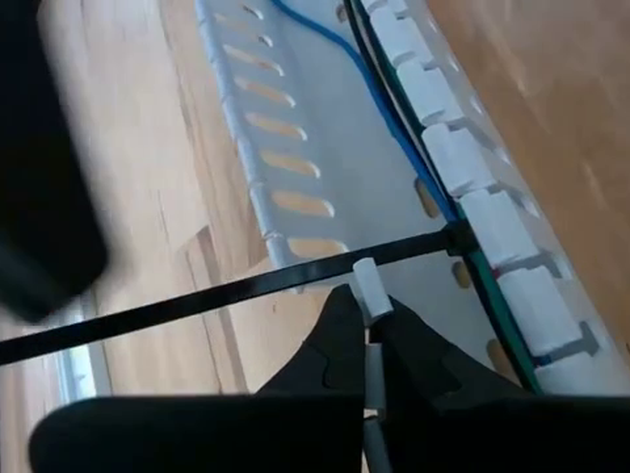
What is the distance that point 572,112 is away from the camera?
12.1 cm

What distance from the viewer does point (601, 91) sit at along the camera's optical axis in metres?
0.12

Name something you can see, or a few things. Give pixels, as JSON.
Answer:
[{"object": "zipties", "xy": [229, 296]}, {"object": "cables", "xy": [379, 99]}]

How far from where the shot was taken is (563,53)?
0.403ft

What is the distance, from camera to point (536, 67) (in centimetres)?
12.7

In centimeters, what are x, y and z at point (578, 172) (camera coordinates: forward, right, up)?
(11.9, 7.5, 1.8)

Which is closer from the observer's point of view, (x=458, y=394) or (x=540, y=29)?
(x=458, y=394)

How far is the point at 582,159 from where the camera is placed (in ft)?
0.39

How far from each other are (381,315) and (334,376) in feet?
0.09

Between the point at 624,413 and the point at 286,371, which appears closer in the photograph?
the point at 624,413

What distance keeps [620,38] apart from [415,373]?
113mm

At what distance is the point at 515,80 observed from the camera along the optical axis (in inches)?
5.14

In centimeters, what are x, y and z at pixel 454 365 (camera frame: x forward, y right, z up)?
(6.7, 2.2, -2.1)

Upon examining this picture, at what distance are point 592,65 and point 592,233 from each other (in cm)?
4.8

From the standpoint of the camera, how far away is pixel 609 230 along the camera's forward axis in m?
0.11

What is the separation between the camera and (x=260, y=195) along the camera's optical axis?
5.47 inches

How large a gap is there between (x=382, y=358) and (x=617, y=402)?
48 millimetres

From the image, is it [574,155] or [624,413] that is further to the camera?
[574,155]
